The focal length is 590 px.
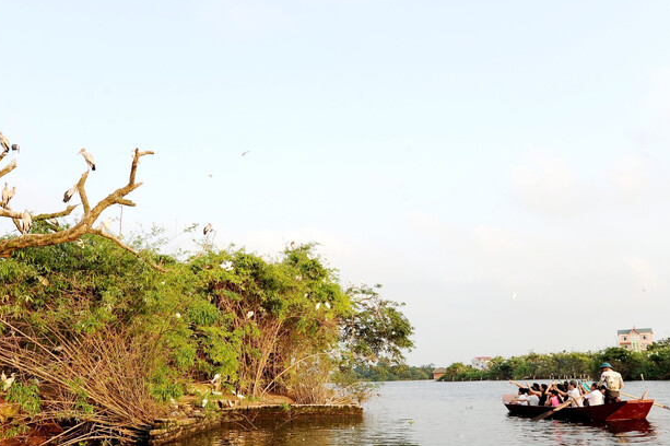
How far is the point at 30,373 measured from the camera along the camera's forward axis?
13883mm

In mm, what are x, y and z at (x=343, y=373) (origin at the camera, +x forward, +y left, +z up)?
(26532, -393, -6887)

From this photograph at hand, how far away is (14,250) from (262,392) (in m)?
12.3

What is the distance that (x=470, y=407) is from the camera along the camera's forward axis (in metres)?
32.0

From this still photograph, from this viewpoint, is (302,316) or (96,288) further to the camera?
(302,316)

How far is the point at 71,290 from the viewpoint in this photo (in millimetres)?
14180

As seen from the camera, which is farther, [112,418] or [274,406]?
[274,406]

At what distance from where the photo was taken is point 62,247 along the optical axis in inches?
568

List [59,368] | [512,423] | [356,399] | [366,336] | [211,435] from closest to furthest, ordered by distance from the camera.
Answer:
[59,368]
[211,435]
[512,423]
[356,399]
[366,336]

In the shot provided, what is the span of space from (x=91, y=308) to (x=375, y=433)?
9.63 metres

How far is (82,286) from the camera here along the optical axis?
1402 cm

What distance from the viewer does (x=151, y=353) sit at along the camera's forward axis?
50.6ft

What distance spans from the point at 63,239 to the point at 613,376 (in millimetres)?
17075

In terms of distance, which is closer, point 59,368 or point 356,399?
point 59,368

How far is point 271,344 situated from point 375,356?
918 cm

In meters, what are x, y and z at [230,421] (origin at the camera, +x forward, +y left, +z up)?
(20.37, 3.70, -7.00)

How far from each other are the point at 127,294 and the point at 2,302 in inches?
107

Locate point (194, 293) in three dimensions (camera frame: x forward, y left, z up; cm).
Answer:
(1962, 474, -238)

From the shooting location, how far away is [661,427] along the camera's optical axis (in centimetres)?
1692

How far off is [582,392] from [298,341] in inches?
455

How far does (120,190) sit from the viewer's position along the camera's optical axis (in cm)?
1420

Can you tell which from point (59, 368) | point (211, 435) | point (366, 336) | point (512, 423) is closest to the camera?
point (59, 368)

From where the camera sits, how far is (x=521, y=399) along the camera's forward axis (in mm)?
24988
